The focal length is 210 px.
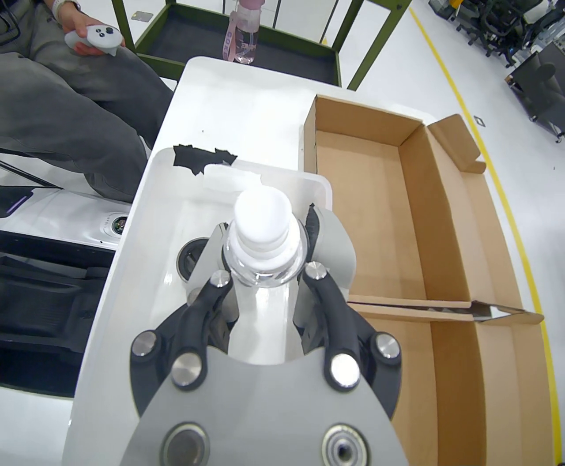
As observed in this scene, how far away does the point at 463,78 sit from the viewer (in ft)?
6.594

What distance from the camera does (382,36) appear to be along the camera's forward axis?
47.2 centimetres

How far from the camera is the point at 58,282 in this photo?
496mm

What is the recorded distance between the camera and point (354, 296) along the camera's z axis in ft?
0.772

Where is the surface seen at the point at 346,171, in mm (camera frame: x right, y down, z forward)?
(127, -95, 381)

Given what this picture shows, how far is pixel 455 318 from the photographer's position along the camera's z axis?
245 mm

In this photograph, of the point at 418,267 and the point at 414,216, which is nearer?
the point at 418,267

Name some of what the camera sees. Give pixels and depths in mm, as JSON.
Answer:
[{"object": "pink bottle", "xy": [242, 31], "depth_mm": 647}]

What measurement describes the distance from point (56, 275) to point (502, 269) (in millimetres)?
1034

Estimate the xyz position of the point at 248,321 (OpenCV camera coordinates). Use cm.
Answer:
(-3.6, 12.5, 26.9)

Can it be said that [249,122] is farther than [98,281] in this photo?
No

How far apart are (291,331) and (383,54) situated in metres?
2.410

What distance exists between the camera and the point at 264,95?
0.419 meters

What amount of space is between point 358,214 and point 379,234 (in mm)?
49

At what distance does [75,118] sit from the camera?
38.0 cm

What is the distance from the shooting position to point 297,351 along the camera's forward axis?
0.248 m

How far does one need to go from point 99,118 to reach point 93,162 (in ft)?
0.290

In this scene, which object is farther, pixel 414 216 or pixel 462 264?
pixel 414 216
